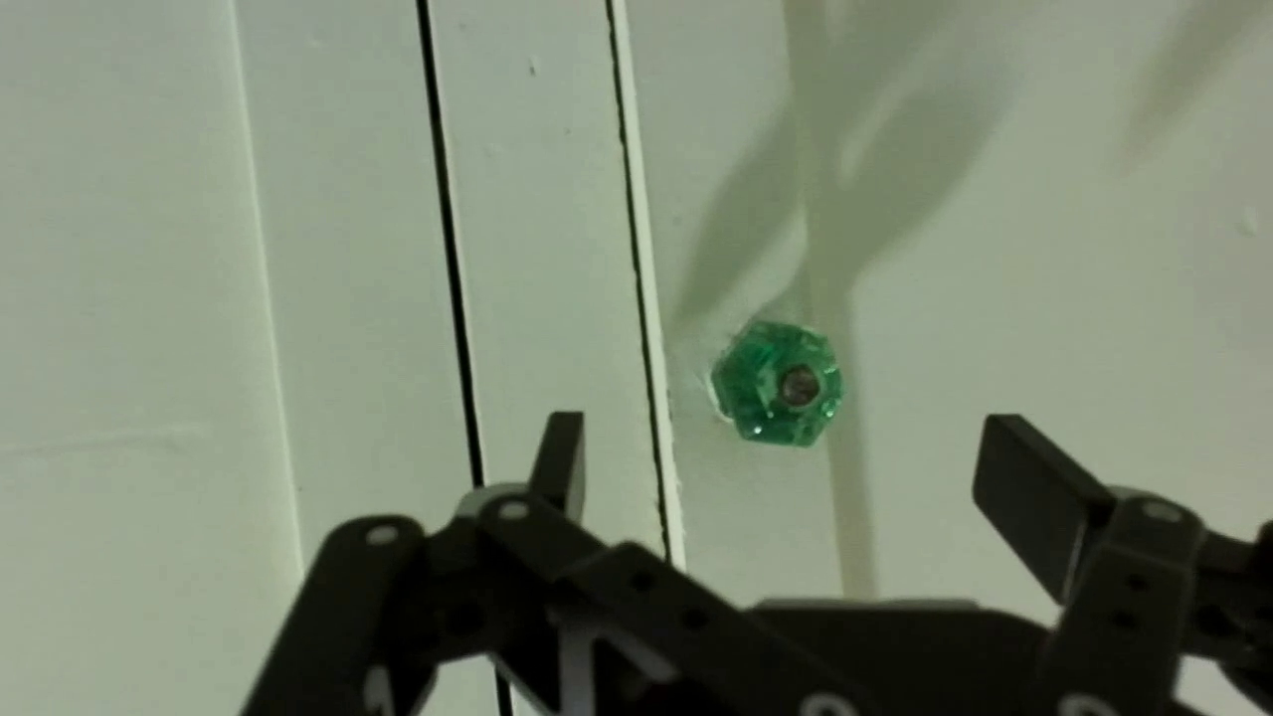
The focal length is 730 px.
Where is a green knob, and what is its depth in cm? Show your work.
Location: (776, 374)
Edge pixels: (769, 442), (785, 324)
Span in pixels = √((785 - 769)² + (442 - 324)²) = 119 px
Physical span ≈ 2.8 cm
Distance from the camera = focal length × physical span / span in pixels = 730 × 2.8 / 119 = 17.2 cm
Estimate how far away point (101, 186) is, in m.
0.17
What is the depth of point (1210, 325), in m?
0.23
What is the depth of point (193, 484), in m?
0.17
